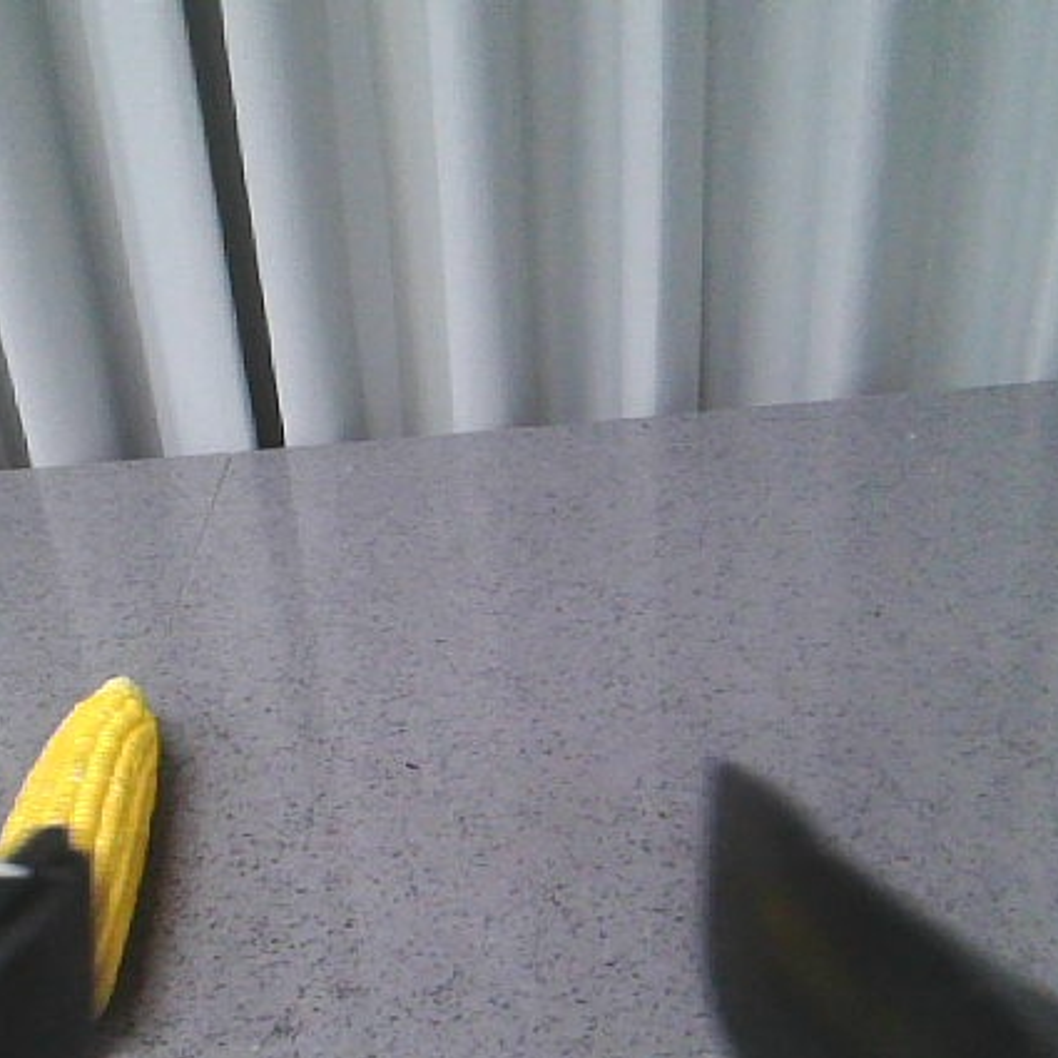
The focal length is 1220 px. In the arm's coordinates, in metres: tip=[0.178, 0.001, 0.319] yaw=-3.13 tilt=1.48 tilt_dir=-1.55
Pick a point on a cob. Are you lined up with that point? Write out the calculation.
Cob: pixel (90, 782)
Where the gripper would land if lowered straight down: below the picture
Error right in the picture: about -0.128 m
Error up in the picture: about 0.257 m
Picture right, in the arm's axes = (cos(yaw), sin(yaw)) = (cos(-3.13), sin(-3.13)) = (-1.000, -0.012)
Picture up, in the arm's axes = (-sin(yaw), cos(yaw)) = (0.012, -1.000)
Move = error right * picture right + error up * picture up = -0.128 * (-1.000, -0.012) + 0.257 * (0.012, -1.000) = (0.131, -0.255) m
Goal = tip + move = (0.178, 0.001) + (0.131, -0.255) = (0.309, -0.254) m
Distance to move = sqrt(0.131^2 + (-0.255)^2) = 0.287 m
Lined up (within 0.02 m)? 0.287 >= 0.02, so no
